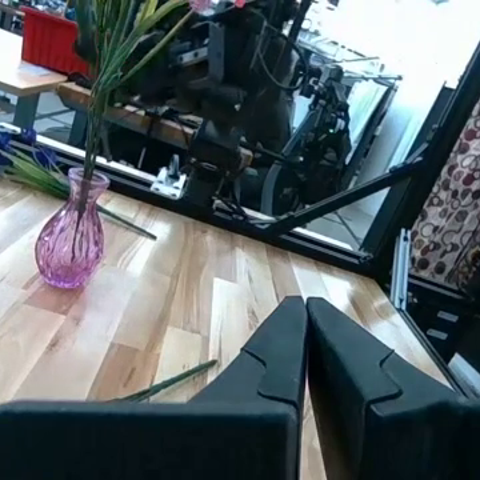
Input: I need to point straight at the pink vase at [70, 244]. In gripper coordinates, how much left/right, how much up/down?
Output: 19.8 centimetres to the left / 8.3 centimetres down.
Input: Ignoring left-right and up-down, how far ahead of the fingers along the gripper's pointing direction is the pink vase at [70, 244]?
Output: Around 28.2 centimetres.
